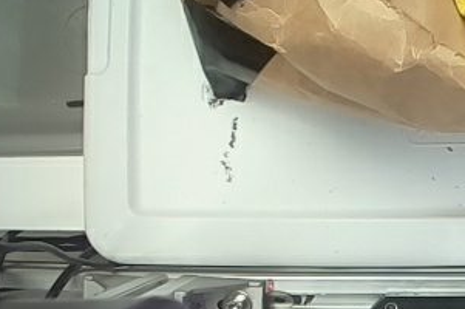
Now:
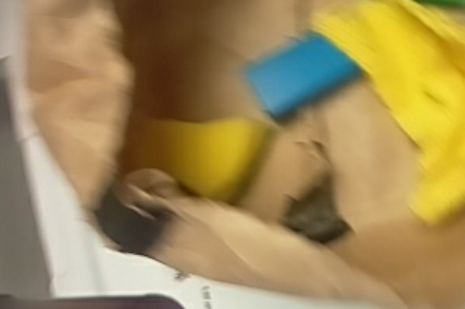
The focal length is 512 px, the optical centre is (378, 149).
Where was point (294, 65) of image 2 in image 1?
out of view
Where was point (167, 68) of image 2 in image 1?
out of view
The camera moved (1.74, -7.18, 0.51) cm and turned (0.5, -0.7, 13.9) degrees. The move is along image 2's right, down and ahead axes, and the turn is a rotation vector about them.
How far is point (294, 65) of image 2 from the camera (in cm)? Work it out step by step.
In image 1: out of view, so can't triangulate
Depth by eye ≈ 27.2 cm
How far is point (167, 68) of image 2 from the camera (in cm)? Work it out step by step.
In image 1: out of view, so can't triangulate
Depth by eye ≈ 28.7 cm
